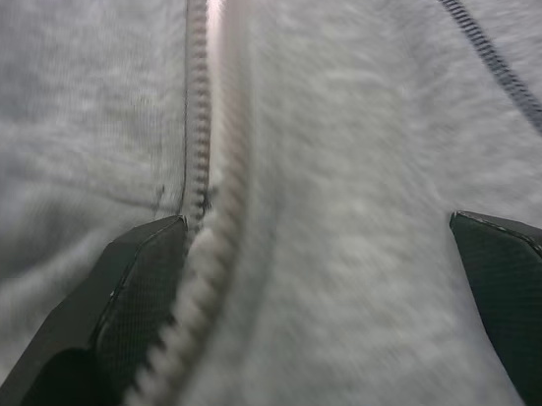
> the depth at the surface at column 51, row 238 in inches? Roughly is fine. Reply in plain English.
It's 3 inches away.
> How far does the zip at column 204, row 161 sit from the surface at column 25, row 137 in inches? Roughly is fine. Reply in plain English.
Close to 2 inches.
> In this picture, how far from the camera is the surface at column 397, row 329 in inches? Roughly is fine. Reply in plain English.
It's about 3 inches away.
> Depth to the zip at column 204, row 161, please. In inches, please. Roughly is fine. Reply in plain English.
The depth is 4 inches.
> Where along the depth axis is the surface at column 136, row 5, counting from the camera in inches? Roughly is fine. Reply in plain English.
Maybe 5 inches.
